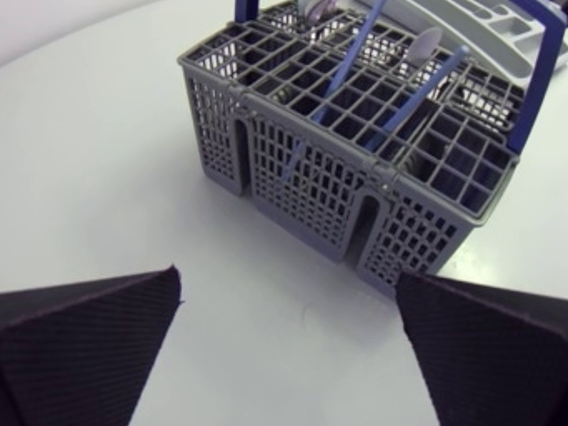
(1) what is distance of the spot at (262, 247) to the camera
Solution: Approximately 0.292 metres
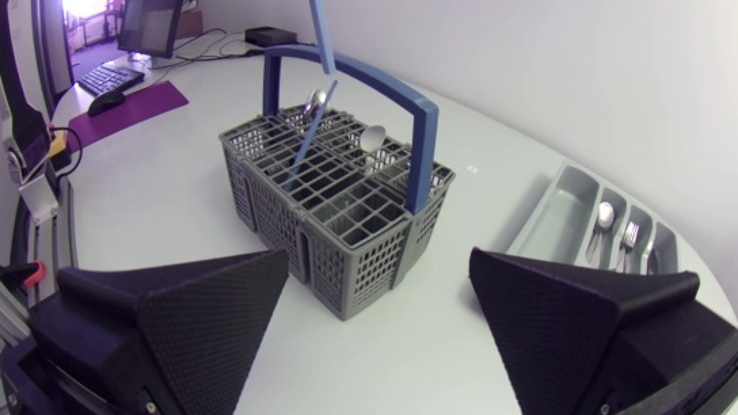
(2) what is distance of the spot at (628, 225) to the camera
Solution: Approximately 0.402 metres
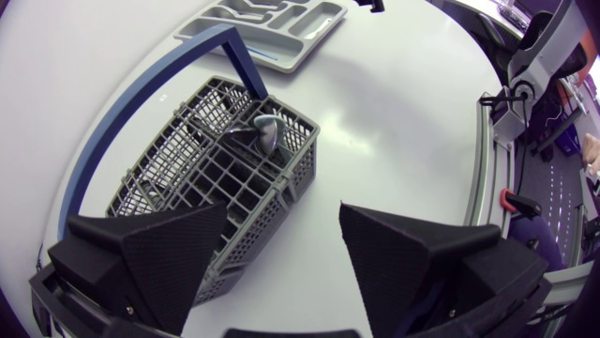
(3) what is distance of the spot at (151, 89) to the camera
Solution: Approximately 0.101 metres
